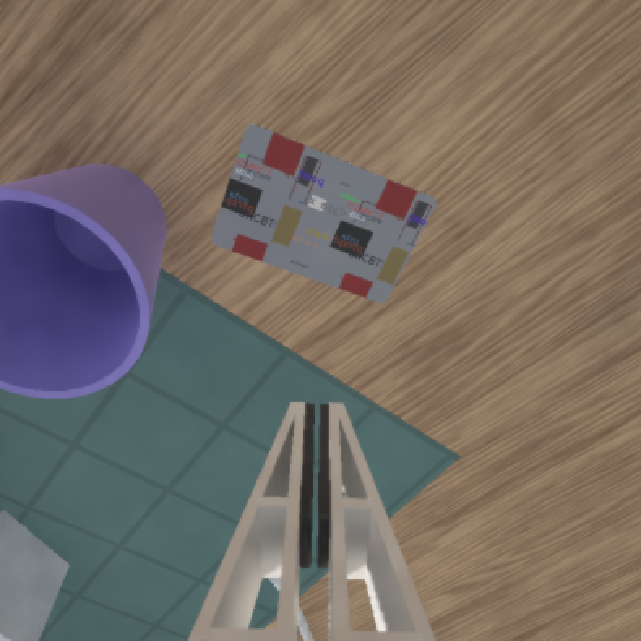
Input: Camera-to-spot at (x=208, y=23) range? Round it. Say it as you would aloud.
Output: Twenty centimetres
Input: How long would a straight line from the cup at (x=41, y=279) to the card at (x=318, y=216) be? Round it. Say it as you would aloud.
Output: Eleven centimetres
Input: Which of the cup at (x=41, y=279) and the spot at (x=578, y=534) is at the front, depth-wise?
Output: The cup at (x=41, y=279)
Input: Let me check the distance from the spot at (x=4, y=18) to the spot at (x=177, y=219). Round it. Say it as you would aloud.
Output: Nine centimetres
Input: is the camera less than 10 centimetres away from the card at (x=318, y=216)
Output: Nope
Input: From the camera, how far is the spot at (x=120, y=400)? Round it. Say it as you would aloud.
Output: Twenty-seven centimetres
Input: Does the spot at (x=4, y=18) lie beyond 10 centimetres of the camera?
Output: Yep
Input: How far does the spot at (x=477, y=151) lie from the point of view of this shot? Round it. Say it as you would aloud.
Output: Twenty-three centimetres
